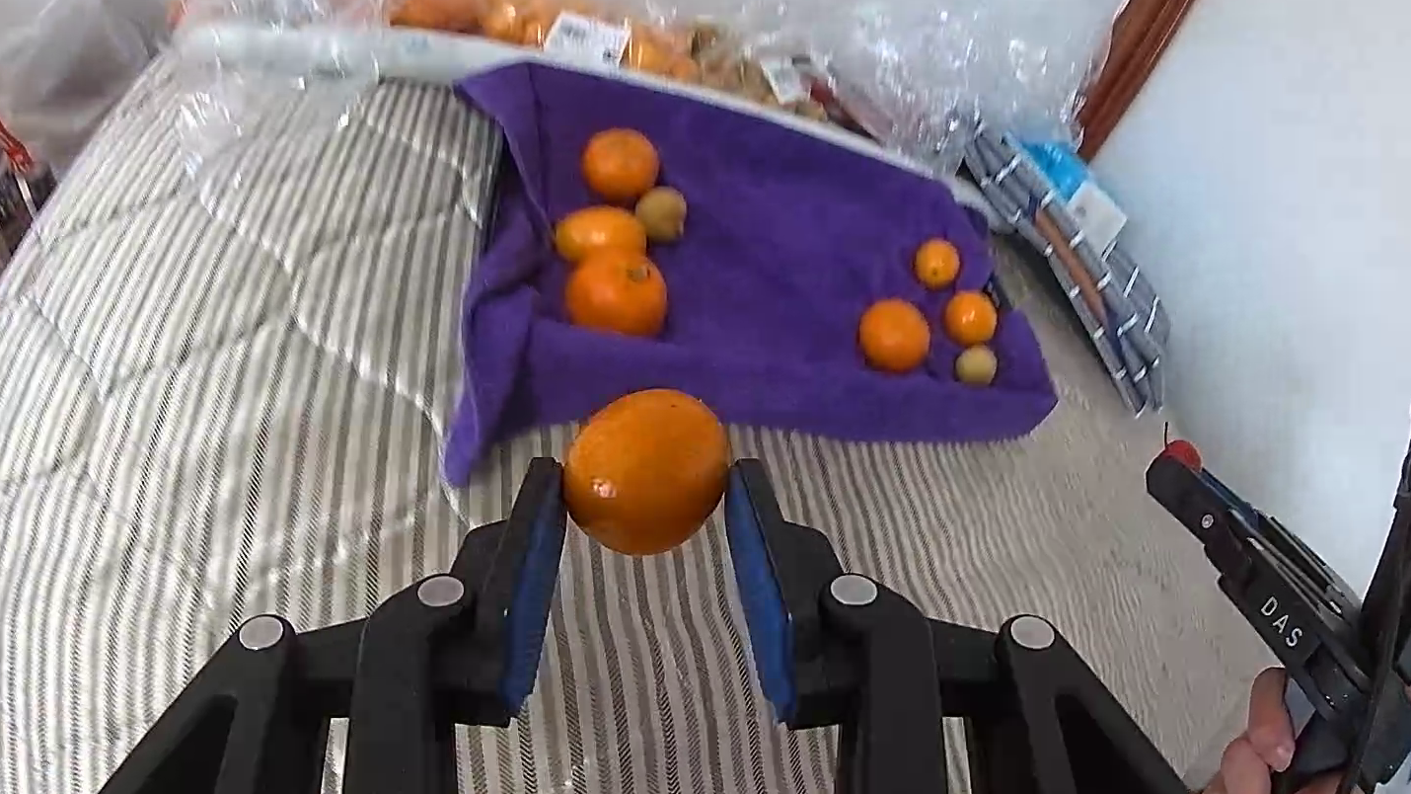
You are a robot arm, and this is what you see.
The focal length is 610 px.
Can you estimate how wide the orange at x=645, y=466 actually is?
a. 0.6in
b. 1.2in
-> b.
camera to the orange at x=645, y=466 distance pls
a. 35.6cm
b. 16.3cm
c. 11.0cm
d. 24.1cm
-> c.
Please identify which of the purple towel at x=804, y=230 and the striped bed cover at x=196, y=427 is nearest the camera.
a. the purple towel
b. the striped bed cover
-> b.
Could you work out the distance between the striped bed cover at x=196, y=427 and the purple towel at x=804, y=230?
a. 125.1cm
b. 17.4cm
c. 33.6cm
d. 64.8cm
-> c.
